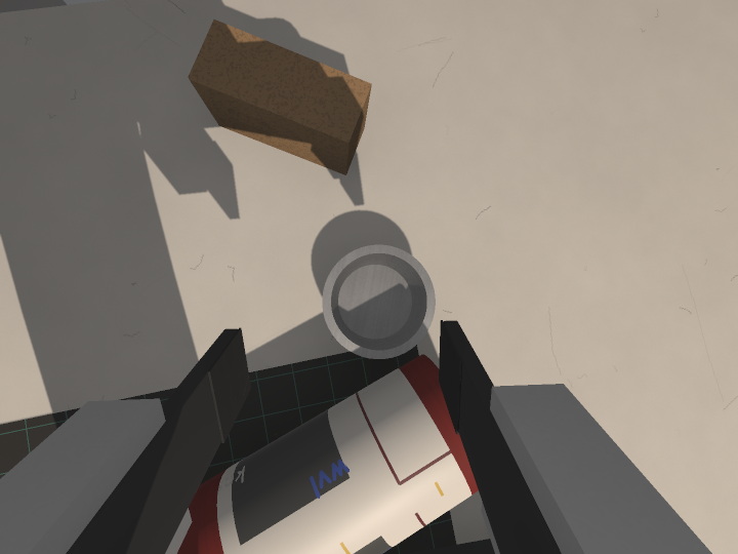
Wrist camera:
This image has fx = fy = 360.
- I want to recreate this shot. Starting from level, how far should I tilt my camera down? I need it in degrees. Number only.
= 83
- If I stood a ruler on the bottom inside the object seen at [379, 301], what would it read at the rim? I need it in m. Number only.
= 0.020
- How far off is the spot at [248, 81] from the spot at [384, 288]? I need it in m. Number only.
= 0.127
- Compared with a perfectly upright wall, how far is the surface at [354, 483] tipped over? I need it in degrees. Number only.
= 70
